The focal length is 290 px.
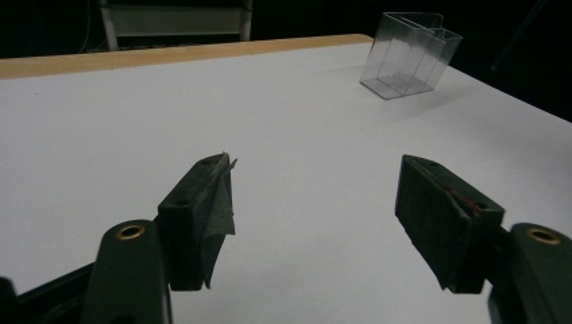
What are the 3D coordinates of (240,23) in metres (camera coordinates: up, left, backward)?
(0.813, 0.259, -1.712)

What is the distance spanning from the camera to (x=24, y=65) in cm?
36.0

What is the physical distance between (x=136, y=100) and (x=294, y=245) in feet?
0.762

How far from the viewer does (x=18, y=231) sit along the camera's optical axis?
0.183 metres

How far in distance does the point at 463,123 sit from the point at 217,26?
1.577 m

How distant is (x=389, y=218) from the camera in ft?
0.825

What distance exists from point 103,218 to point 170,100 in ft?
0.538

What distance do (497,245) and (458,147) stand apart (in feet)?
1.107

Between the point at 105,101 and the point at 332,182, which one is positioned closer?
the point at 332,182

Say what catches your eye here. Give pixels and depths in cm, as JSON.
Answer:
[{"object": "organiser", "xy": [410, 54], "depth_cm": 38.1}]

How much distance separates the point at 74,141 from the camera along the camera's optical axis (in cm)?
25.2

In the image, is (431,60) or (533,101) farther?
(533,101)

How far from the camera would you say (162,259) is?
0.060m

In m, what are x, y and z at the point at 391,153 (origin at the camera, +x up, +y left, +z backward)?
(0.010, -0.119, -0.325)

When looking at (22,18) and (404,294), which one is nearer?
(404,294)

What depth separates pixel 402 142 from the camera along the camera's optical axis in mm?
345

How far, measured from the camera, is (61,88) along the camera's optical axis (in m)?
0.306

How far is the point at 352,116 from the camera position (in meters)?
0.370
